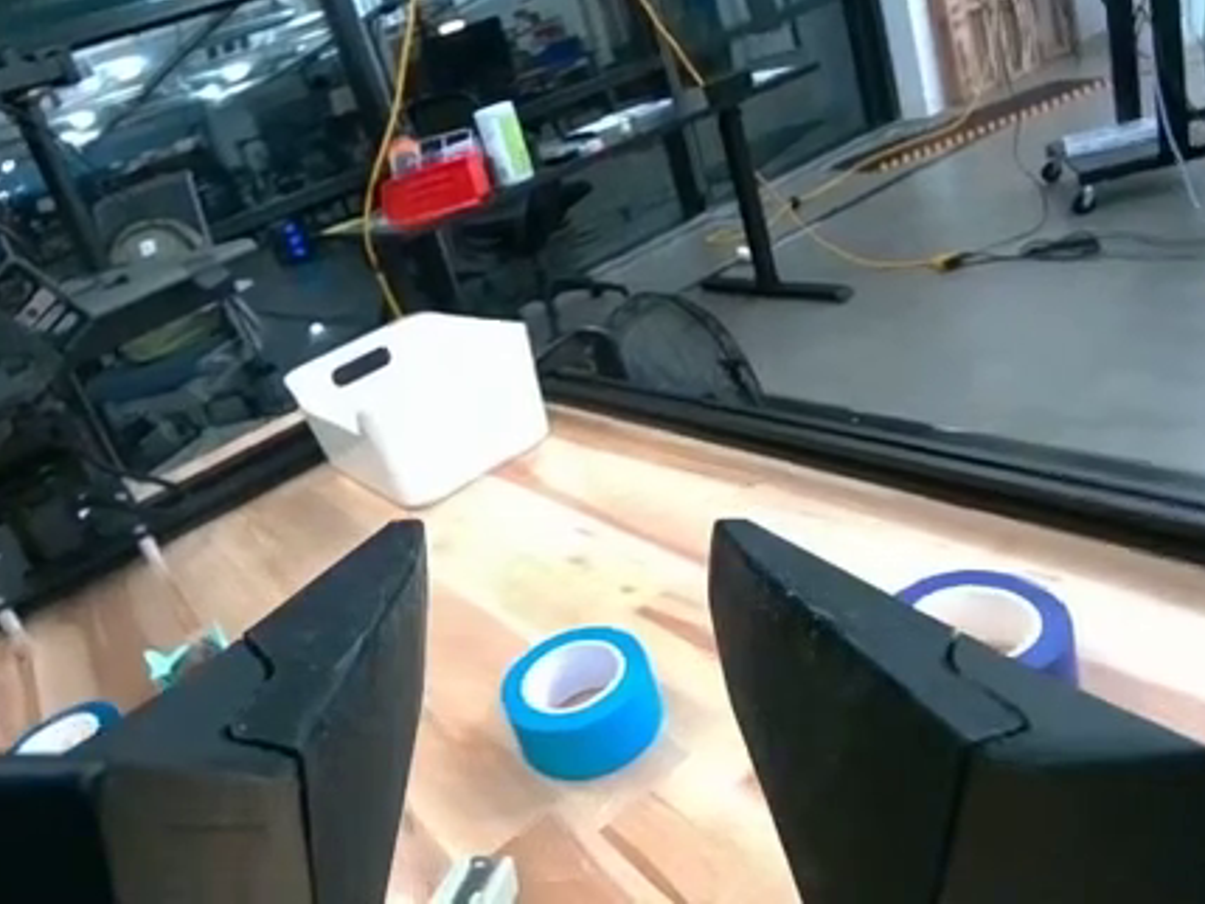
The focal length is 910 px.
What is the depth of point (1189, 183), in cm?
293.0
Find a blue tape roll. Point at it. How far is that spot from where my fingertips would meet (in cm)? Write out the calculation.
Where the fingertips would meet: pixel (583, 553), depth ≈ 10.9 cm
Blue tape roll: pixel (580, 689), depth ≈ 37.4 cm
Ahead = object depth - fingertip depth = 37.4 - 10.9 = 26.5 cm
Right of the fingertips ≈ 2.4 cm
Down from the fingertips ≈ 10.1 cm
Total distance = √(ahead² + right² + down²) = √(26.5² + 2.4² + 10.1²) = 28.5 cm
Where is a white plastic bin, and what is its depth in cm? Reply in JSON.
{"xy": [425, 408], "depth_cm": 59.8}
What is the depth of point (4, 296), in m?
0.529
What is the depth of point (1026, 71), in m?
5.133
